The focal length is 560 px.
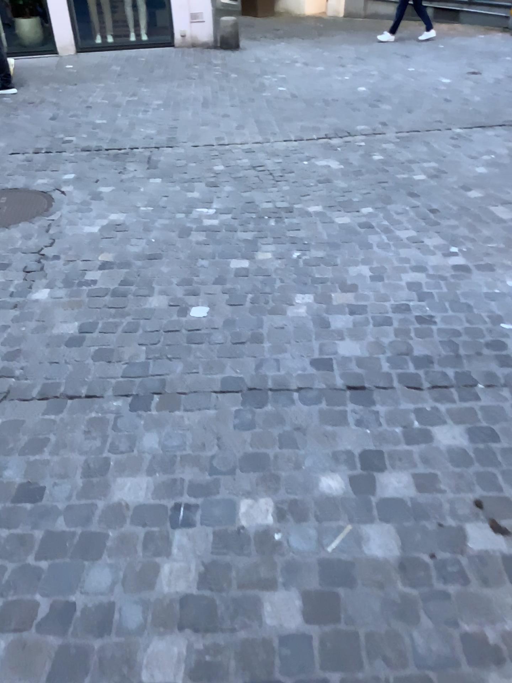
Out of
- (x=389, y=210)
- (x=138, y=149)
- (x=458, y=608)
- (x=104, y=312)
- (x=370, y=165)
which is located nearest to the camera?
(x=458, y=608)

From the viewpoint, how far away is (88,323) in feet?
8.26

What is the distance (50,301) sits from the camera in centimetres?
270

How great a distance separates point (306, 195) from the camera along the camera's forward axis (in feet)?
12.6

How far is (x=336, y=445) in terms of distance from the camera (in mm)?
1819

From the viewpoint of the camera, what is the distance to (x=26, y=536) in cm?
154

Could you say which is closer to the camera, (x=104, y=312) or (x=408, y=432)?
(x=408, y=432)

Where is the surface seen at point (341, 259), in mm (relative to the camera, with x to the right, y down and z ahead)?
(457, -398, 2984)

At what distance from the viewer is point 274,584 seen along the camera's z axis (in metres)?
1.40

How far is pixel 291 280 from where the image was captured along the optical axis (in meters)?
2.80

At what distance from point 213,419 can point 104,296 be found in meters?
1.08

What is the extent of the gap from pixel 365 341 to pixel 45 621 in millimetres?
1513

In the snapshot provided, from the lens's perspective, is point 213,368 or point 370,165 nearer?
point 213,368

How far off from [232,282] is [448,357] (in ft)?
3.63

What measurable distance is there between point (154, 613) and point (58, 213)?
2932 millimetres

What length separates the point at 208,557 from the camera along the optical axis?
1.47 m

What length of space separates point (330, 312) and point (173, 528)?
129cm

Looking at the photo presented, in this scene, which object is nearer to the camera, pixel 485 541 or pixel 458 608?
pixel 458 608

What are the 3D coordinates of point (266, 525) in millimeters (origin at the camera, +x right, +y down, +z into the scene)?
(32, 527, 1554)

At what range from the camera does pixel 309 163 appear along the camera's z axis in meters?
4.45

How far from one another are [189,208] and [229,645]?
2.87 metres

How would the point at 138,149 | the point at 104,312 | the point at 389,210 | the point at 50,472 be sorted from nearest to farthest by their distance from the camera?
the point at 50,472 < the point at 104,312 < the point at 389,210 < the point at 138,149

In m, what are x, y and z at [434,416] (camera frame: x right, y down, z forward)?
(0.61, 0.28, 1.92)
